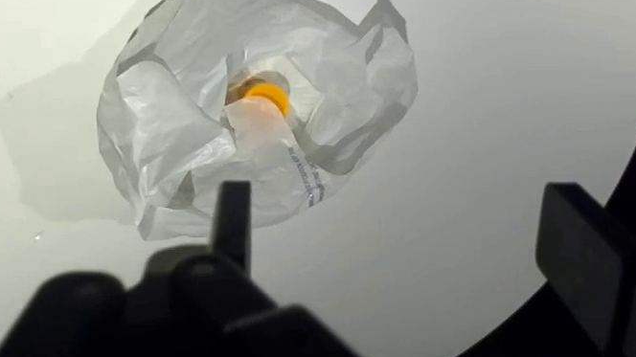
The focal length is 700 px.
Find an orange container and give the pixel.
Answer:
<268, 93>
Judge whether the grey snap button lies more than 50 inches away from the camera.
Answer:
The camera can't see the grey snap button from here.
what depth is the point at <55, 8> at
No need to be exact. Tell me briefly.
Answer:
27 inches.
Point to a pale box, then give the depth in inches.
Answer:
I don't see the pale box anywhere in the frame.
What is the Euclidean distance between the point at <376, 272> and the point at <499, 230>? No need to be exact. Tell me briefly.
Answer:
Roughly 8 inches.
